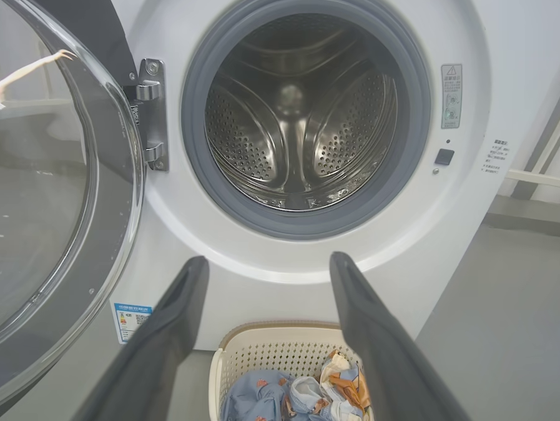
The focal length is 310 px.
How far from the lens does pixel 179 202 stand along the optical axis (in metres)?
0.444

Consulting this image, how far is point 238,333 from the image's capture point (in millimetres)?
523

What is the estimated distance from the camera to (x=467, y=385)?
2.077ft

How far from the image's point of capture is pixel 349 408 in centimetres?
45.4

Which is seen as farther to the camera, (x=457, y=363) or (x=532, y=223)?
(x=532, y=223)

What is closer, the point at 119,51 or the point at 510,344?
the point at 119,51

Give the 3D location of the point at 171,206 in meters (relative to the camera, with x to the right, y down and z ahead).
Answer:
(-0.156, -0.006, 0.446)

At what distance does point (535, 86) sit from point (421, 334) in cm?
57.4

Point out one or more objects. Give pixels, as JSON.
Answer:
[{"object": "drum", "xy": [303, 133]}]

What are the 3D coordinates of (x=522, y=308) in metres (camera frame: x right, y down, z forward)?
(0.675, 0.273, 0.855)

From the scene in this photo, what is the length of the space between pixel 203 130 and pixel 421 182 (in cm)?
31.2

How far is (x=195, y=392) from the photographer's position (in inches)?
21.43

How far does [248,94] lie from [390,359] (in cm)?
65.3

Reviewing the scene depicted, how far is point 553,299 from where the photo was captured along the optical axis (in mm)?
900

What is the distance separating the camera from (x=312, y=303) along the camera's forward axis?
545mm

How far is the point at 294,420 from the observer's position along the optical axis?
46.6cm

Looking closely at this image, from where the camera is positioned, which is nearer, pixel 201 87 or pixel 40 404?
pixel 201 87

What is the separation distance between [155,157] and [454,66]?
1.244 feet
